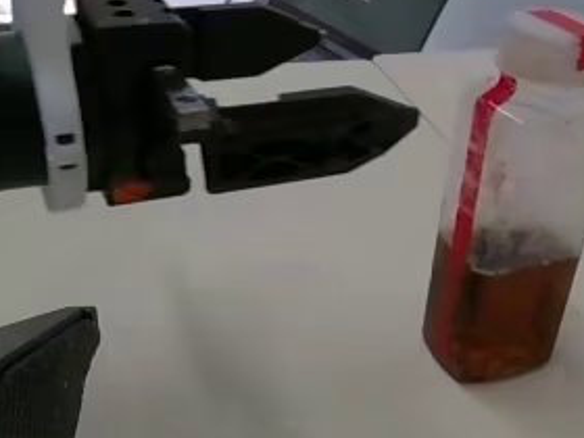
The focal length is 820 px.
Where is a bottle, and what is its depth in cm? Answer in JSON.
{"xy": [532, 144], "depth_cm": 30.5}
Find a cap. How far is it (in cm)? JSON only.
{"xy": [551, 46], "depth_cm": 29.0}
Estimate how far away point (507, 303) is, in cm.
34.7
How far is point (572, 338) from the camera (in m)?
0.395
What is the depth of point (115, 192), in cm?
25.6
